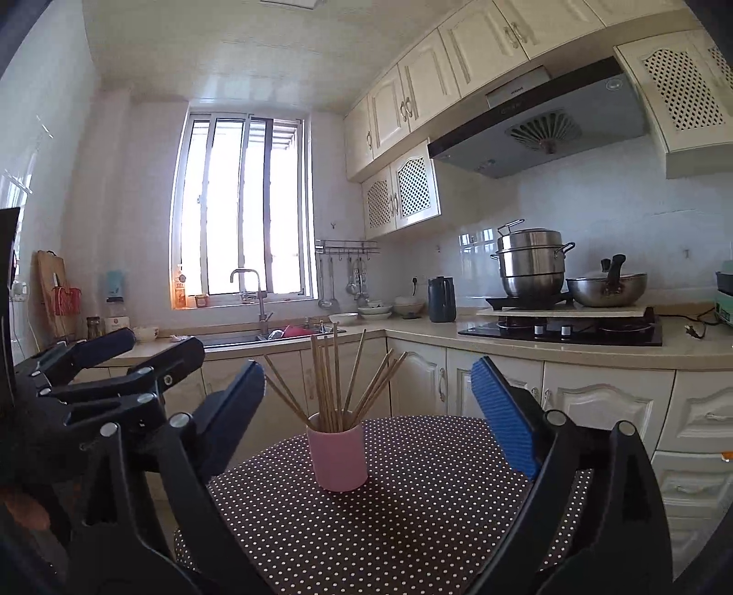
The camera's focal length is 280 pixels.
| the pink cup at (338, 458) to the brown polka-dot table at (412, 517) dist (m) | 0.14 |
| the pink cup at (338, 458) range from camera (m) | 0.34 |
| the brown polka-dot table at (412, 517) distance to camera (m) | 0.27 |
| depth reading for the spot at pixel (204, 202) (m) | 1.55 |
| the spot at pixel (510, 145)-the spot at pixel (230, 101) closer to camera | spot at pixel (510, 145) |
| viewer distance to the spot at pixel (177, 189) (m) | 1.42 |
